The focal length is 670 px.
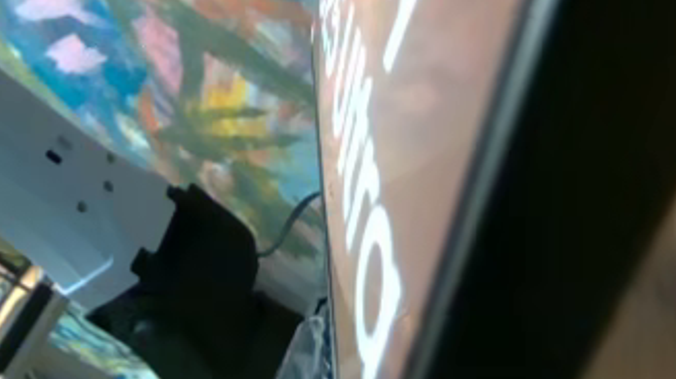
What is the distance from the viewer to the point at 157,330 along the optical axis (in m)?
0.359

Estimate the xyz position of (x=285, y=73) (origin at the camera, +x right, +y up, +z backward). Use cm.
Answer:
(-8.9, 19.9, -112.7)

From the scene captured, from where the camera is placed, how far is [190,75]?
1227 millimetres

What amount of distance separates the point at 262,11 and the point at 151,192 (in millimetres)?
722

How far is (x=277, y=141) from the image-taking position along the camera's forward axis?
1301 mm

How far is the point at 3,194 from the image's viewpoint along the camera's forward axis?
12.29 inches

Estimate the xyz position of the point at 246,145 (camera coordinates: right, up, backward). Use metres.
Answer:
(-0.185, 0.092, -1.353)

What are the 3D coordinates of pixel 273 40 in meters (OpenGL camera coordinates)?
(-0.105, 0.243, -1.068)

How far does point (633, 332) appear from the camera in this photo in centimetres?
29.7

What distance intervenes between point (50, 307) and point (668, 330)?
1452 mm

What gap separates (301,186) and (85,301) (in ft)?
3.477

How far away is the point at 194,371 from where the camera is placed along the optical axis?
376mm

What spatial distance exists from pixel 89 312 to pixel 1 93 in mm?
118

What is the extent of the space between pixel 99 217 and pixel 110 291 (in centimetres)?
3.9

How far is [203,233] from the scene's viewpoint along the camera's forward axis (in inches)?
14.57

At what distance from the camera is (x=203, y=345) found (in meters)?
0.370

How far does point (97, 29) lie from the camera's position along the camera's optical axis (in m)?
1.211
